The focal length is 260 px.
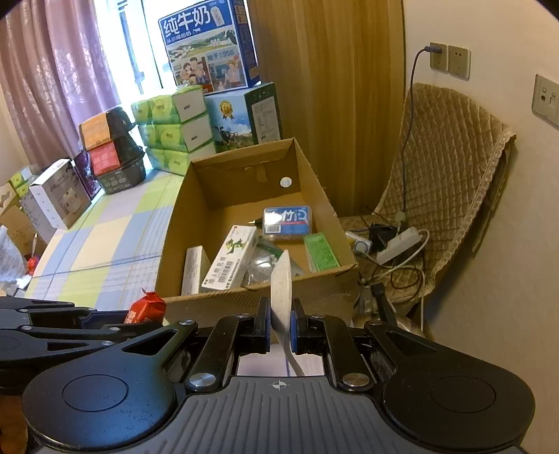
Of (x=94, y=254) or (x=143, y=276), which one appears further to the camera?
(x=94, y=254)

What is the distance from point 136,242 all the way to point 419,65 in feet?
3.138

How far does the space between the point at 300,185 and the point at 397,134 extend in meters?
0.576

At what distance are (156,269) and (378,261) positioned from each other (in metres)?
0.618

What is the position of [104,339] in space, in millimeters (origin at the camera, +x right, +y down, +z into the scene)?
(-104, 59, 124)

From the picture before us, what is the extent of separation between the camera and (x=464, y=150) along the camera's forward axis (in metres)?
0.494

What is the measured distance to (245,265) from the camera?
1.181 feet

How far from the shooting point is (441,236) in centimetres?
63.5

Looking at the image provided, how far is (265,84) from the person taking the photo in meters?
0.605

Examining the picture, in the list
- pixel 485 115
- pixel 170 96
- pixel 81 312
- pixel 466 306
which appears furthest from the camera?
pixel 466 306

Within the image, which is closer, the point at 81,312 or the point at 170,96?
the point at 81,312

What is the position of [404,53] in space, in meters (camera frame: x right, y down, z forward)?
(0.422, -0.636, 0.640)

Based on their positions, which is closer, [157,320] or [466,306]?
[157,320]

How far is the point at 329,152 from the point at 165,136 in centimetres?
55.0

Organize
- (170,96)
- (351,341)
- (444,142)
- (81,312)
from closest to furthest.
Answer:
(351,341) → (81,312) → (170,96) → (444,142)

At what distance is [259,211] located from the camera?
540mm

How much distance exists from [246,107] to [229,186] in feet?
0.710

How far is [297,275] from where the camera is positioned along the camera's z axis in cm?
36.0

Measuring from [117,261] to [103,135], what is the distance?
39.6cm

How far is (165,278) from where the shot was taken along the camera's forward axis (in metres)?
0.288

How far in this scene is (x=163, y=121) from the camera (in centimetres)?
59.4

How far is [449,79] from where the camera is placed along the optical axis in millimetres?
509

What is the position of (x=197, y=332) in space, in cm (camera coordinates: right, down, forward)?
(-2.9, 3.2, 8.8)
